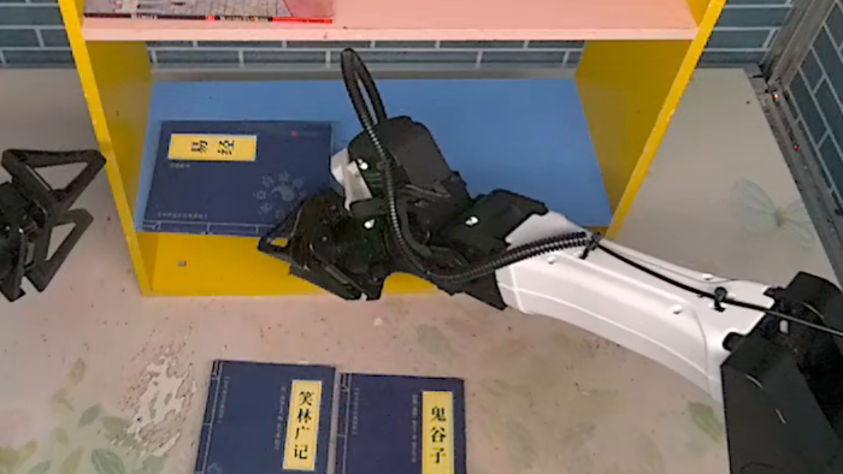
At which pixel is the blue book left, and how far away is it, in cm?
(261, 456), 87.2 cm
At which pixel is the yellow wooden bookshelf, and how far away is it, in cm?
(212, 24), 70.1 cm
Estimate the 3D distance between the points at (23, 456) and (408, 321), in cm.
42.8
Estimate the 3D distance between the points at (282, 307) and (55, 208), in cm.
40.1
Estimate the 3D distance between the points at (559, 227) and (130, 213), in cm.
44.8
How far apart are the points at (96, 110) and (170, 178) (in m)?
0.18
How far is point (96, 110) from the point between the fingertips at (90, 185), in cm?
6.6
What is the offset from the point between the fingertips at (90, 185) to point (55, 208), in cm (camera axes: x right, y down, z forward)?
-0.1, 1.3, -9.6
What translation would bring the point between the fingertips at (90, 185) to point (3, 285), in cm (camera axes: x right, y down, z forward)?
-6.0, 7.9, -4.3
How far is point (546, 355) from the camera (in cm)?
96.5
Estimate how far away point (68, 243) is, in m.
0.76
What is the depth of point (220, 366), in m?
0.94
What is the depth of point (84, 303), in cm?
100.8
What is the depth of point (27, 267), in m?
0.69
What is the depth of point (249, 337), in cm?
98.2
